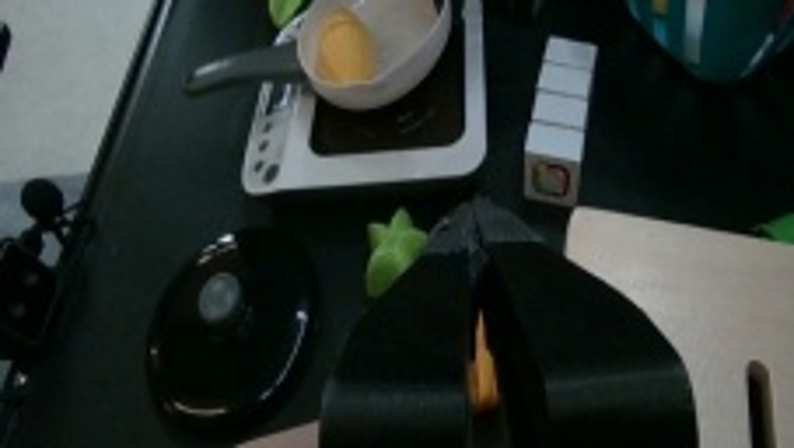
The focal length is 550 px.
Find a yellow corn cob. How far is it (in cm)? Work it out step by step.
Location: (348, 54)
Edge pixels: (320, 45), (372, 45)
Size in pixels = 372 − 320 = 52 px
Real size ≈ 3.7 cm
Distance = focal length × real size ÷ size in pixels = 550 × 3.7 ÷ 52 = 39.1 cm
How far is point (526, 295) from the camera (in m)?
0.10
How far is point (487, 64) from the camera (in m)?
0.45
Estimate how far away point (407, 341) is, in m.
0.08
